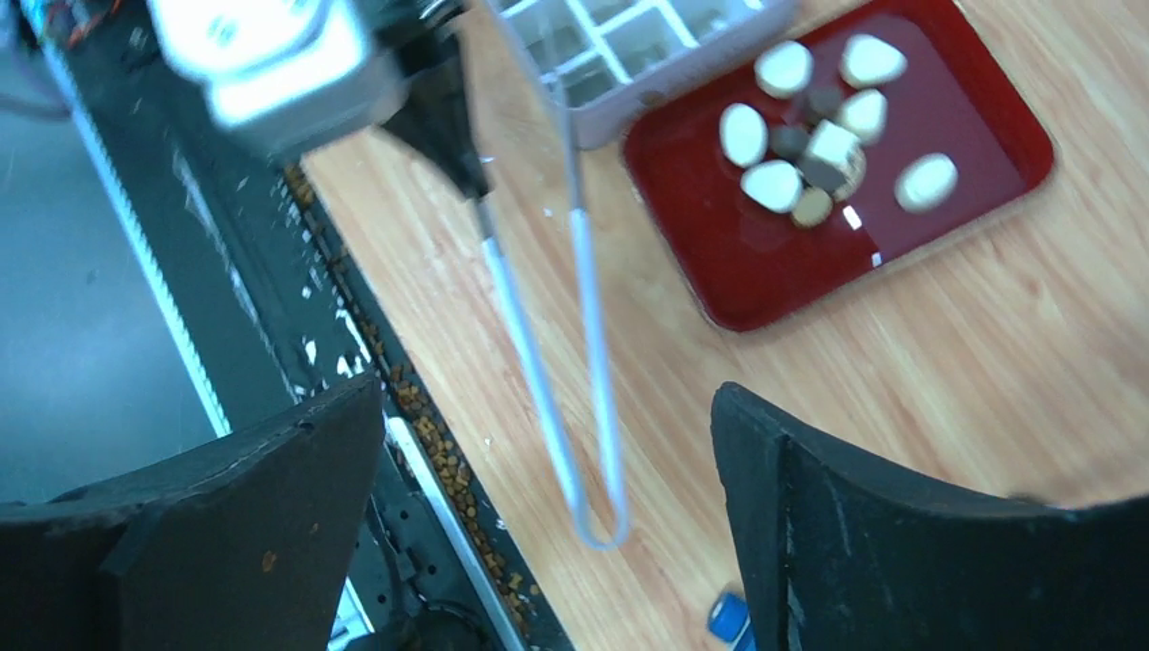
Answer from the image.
> The chocolate — how wide is it in reality, in cm? No need to be exact.
4 centimeters
> I'd like the distance from the camera to the red tray. Give it in cm. No need to be exact.
39 centimeters
> I'd like to know the distance between the compartment tin at pixel (637, 99) and the wooden table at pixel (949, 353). Give it in cm. No need to be exact.
26 centimeters
